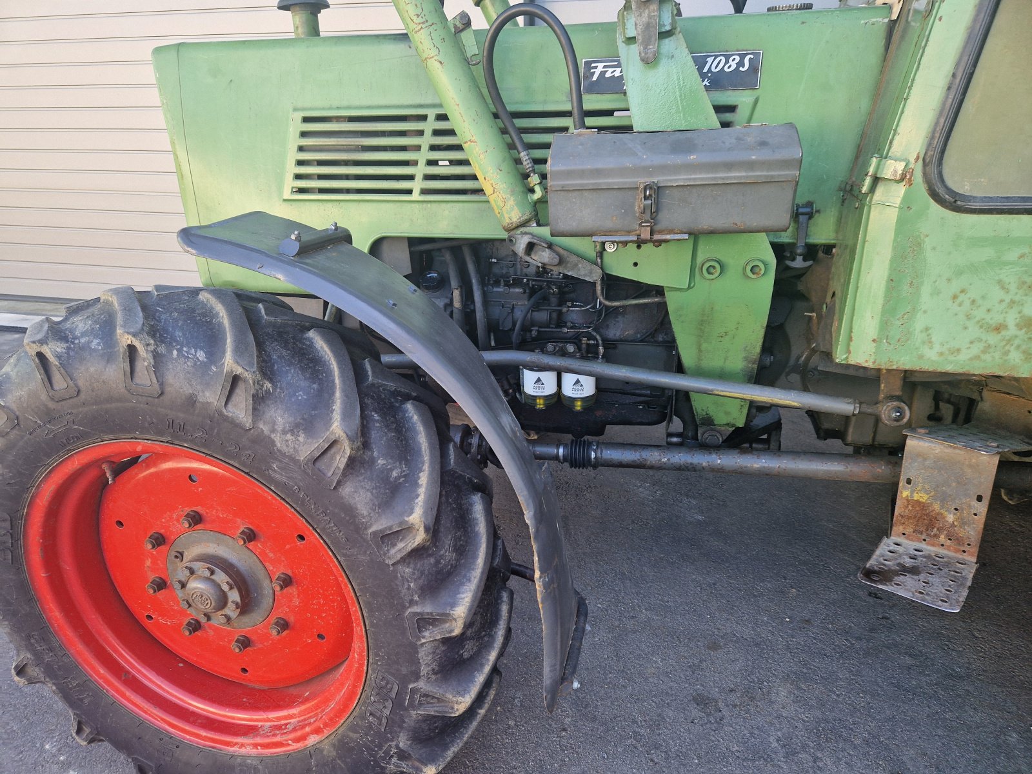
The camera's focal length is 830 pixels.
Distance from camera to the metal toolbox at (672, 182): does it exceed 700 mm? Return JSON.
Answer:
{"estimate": true}
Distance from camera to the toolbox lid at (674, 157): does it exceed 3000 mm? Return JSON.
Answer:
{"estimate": false}
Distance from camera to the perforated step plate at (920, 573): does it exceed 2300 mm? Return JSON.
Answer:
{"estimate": false}
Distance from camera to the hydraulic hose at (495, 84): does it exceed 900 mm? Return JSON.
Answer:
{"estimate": true}
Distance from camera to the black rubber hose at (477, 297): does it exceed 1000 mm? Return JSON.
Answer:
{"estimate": true}
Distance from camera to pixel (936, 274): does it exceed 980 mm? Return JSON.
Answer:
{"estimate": true}
